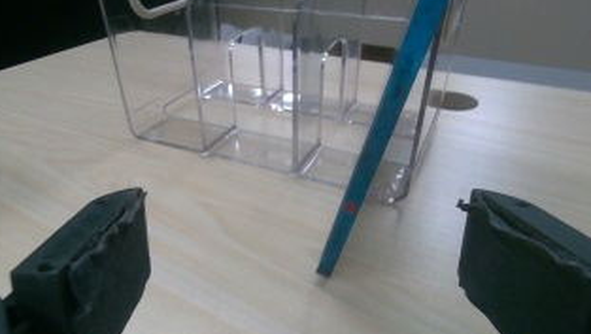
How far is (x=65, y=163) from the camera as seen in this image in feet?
1.063

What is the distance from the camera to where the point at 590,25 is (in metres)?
1.287

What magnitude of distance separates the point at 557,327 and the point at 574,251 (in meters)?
0.013

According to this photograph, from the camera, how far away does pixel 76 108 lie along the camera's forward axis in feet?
1.358

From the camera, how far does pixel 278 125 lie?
1.237 ft

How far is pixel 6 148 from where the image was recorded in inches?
13.54

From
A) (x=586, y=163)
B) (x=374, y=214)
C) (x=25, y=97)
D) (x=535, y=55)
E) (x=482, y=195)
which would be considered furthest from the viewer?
(x=535, y=55)

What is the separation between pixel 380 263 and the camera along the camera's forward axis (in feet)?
0.769

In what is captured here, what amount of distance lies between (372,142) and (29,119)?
1.226 feet

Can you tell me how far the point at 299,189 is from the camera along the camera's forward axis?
29.3 cm

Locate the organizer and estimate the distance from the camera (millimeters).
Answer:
(244, 78), 468 millimeters

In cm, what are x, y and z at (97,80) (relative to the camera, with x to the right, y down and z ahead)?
(-24.0, -10.5, 48.4)

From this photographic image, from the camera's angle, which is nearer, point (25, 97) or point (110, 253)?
point (110, 253)

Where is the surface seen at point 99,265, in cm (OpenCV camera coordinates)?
(-3.3, 1.7, 6.7)

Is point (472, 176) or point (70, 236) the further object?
point (472, 176)

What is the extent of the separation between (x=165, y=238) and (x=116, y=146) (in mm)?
140

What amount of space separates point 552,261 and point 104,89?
0.477 metres

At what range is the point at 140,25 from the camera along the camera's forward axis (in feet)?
1.075
